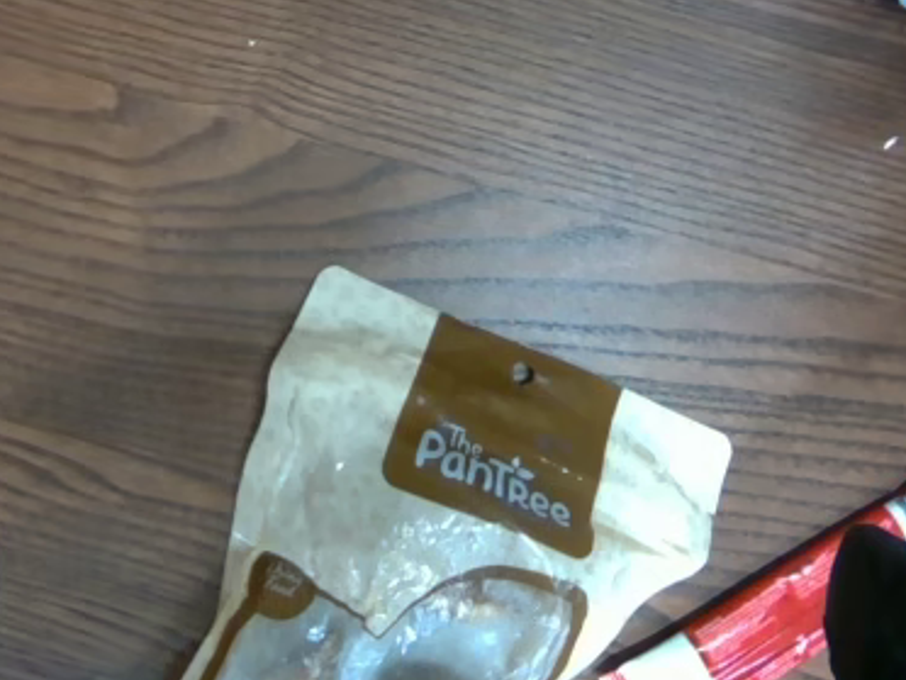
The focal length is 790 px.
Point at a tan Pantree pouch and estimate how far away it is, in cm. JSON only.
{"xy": [476, 505], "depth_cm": 24.5}
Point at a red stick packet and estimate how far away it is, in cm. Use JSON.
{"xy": [751, 637], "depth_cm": 26.6}
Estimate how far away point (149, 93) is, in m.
0.284
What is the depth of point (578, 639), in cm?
26.0
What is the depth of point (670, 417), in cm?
27.9
